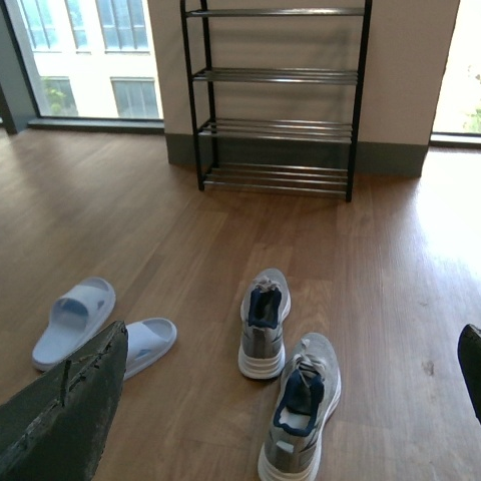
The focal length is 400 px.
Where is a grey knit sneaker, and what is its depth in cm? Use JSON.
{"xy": [266, 305], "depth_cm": 67.7}
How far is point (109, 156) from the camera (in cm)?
165.7
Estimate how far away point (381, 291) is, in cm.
92.2
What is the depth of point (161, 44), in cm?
135.8
